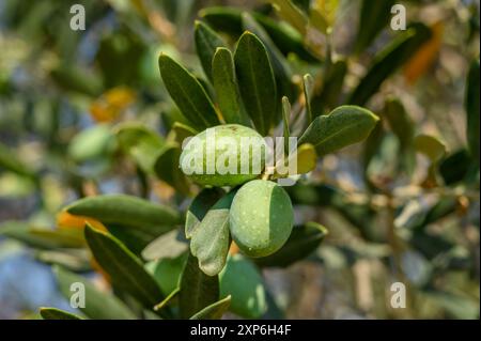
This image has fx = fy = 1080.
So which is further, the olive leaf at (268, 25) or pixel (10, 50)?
pixel (10, 50)
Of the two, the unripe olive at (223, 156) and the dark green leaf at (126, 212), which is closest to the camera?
the unripe olive
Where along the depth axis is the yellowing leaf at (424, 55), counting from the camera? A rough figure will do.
43 cm
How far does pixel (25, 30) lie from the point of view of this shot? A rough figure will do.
52 cm
